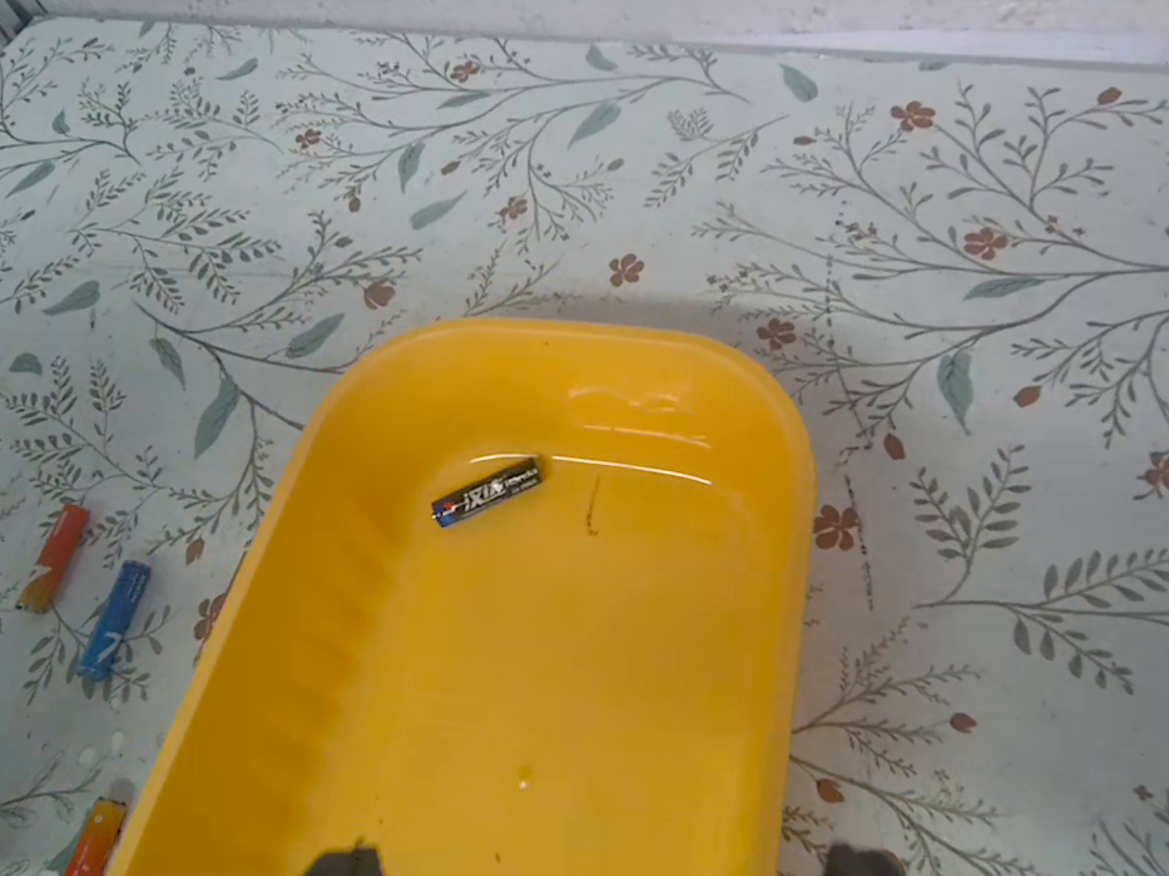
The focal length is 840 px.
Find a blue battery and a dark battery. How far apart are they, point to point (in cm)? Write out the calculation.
Blue battery: at (103, 652), depth ≈ 32.3 cm
Dark battery: at (513, 480), depth ≈ 31.7 cm
Offset in the image plane ≈ 17.0 cm
Depth offset = 32.3 - 31.7 = 0.6 cm
Distance = sqrt(offset in the image plane^2 + depth offset^2) = sqrt(17.0^2 + 0.6^2) = 17.0 cm
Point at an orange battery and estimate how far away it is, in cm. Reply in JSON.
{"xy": [70, 526], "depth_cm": 35.7}
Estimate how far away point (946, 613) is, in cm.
27.2
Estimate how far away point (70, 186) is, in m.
0.493
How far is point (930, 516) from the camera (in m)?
0.289
